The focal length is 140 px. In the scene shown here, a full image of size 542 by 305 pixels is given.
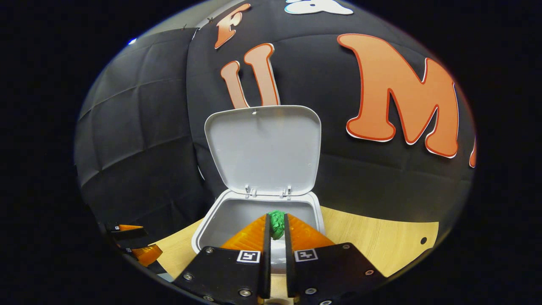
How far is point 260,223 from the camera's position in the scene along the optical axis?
0.394 ft

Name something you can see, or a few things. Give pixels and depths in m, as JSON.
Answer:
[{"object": "paper", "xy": [277, 224], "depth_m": 0.126}, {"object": "lid", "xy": [262, 148], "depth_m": 0.213}]

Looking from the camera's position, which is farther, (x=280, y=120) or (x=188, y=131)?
(x=188, y=131)

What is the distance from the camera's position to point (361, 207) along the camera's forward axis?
35.6 cm

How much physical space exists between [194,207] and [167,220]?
224mm

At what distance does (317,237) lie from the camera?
0.283 ft

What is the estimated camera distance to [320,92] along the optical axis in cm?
26.7

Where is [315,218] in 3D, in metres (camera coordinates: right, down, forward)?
(0.071, 0.113, 0.191)

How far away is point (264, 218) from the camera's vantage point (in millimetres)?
132

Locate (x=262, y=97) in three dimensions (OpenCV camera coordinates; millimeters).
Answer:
(-27, -192, 359)

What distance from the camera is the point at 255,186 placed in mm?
264

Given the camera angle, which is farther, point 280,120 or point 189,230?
point 189,230

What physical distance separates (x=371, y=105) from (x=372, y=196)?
0.283 meters

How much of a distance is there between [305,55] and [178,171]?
0.831 metres

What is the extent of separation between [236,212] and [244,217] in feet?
0.135

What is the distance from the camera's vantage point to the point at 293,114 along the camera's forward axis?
17.3 cm

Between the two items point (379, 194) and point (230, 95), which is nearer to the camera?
point (379, 194)

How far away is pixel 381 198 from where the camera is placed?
0.285 meters
